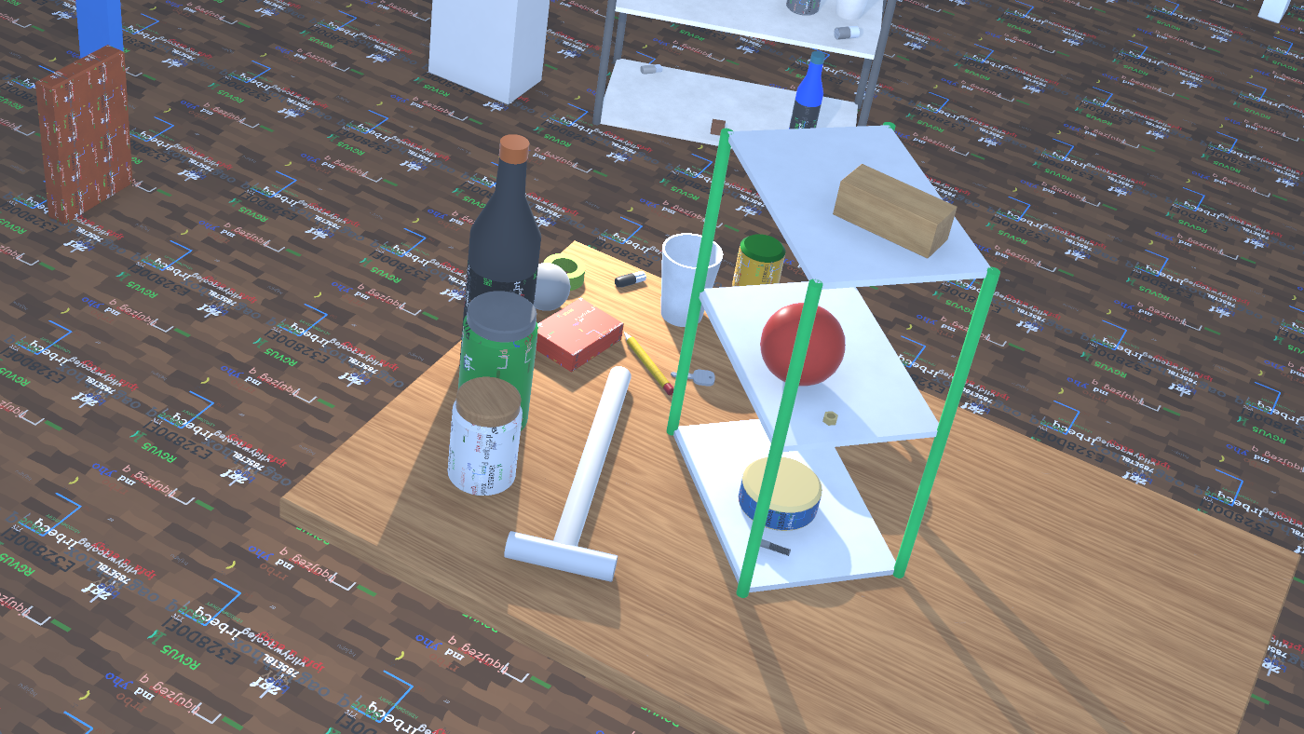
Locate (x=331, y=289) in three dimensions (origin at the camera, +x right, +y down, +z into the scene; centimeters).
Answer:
(-61.8, -15.0, 333.8)

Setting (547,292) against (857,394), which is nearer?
(857,394)

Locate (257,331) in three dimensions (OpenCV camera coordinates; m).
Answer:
(-0.730, -0.066, 3.211)

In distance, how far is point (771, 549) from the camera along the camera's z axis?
178.2 centimetres

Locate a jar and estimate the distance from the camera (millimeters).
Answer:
(484, 436), 1743 millimeters

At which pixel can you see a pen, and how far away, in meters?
(649, 364), 1.995 meters

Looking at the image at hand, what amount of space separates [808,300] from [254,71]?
2.700 m

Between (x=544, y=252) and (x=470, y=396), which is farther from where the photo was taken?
(x=544, y=252)

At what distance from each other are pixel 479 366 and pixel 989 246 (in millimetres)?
2175

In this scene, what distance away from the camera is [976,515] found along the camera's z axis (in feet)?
6.171

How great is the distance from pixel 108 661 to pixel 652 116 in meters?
1.912

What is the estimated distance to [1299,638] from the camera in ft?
9.656

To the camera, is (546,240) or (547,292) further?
(546,240)

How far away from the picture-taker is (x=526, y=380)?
1836 mm

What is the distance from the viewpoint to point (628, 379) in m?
1.952

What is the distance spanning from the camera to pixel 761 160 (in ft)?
5.404

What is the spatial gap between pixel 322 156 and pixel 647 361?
1882 millimetres

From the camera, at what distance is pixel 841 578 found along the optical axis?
177.3 cm

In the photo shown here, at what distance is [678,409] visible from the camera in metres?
1.894
